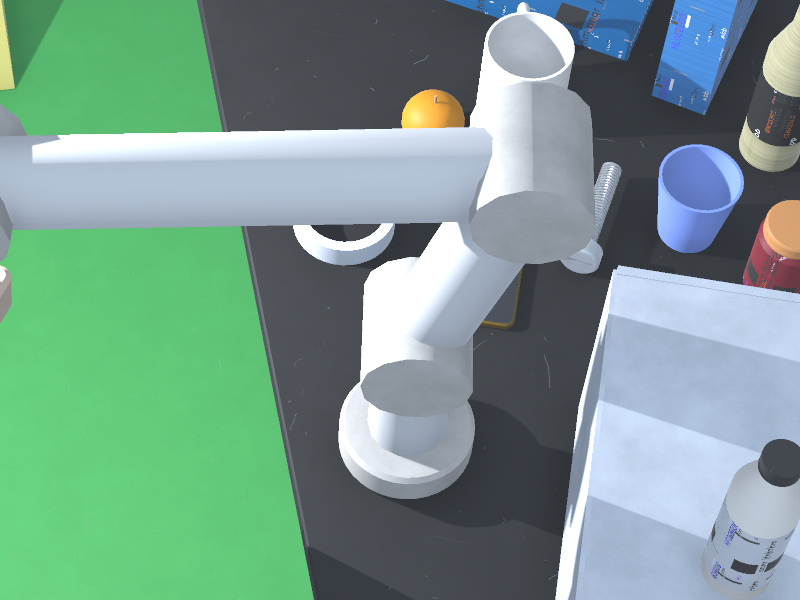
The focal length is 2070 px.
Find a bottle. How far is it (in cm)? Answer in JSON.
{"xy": [754, 523], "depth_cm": 142.2}
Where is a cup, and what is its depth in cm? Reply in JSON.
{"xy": [699, 190], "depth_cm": 196.1}
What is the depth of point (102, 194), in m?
1.470
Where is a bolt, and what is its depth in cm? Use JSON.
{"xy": [603, 202], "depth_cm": 194.8}
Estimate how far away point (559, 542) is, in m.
1.778
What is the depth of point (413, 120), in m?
1.965
